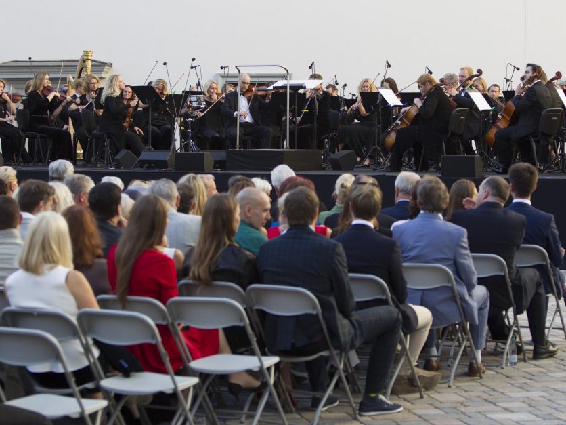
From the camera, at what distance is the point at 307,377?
11055 mm

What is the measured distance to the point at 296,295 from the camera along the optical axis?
848cm

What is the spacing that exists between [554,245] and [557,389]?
1823mm

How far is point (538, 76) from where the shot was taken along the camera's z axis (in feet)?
69.3

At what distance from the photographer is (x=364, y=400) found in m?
9.44

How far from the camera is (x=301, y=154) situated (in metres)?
23.7

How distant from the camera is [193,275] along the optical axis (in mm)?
8952

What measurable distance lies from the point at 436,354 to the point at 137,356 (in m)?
3.25

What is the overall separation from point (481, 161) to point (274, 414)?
1144cm

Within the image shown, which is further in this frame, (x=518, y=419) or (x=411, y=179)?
(x=411, y=179)

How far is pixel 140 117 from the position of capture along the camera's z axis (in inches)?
1100

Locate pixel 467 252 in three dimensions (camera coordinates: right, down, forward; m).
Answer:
(1.06, 0.23, 10.53)

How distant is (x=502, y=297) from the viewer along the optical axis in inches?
445

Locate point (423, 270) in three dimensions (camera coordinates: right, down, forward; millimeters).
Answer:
(791, 324, 10283)

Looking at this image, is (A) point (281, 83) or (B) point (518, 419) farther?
(A) point (281, 83)

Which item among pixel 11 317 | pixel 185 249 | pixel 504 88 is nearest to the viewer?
pixel 11 317

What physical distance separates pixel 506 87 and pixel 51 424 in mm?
24937

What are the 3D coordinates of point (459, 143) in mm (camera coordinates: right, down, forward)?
(2309, -904, 23895)

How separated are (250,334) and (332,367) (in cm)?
279

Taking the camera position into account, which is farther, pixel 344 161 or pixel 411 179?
pixel 344 161

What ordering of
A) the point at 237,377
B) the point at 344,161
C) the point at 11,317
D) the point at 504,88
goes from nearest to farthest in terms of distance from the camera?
the point at 11,317
the point at 237,377
the point at 344,161
the point at 504,88

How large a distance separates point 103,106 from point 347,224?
656 inches

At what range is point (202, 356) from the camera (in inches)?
347
